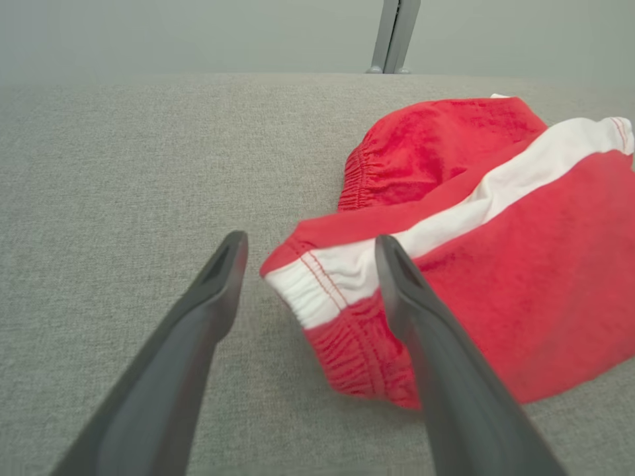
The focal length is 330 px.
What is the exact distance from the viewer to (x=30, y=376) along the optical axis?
0.135 metres

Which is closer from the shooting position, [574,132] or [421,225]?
[421,225]

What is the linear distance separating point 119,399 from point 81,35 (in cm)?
77.6

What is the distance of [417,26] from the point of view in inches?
25.74

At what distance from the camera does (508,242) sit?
0.148m

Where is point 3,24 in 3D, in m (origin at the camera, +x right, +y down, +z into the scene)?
(-0.581, -0.395, 0.521)

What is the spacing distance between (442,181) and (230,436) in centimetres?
17.2

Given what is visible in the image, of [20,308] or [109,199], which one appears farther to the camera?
[109,199]

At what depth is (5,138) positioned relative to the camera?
239 millimetres

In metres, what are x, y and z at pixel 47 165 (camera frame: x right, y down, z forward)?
(-0.197, -0.053, 0.219)

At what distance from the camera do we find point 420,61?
0.710 m

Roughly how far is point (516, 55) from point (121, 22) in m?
0.840

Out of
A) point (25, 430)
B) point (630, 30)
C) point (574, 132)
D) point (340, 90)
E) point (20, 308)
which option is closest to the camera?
point (25, 430)

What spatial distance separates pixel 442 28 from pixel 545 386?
2.460 ft

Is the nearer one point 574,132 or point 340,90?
point 574,132

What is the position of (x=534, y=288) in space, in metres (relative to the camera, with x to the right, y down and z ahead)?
(0.092, 0.021, 0.140)

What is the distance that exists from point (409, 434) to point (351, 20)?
713 millimetres

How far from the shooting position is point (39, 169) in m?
0.216

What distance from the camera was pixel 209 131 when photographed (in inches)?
10.10

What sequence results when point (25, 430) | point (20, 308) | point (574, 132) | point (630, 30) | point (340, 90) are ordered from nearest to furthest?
point (25, 430) < point (20, 308) < point (574, 132) < point (340, 90) < point (630, 30)

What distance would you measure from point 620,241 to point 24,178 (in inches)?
14.10

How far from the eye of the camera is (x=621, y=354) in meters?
0.139

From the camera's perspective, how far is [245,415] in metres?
0.138
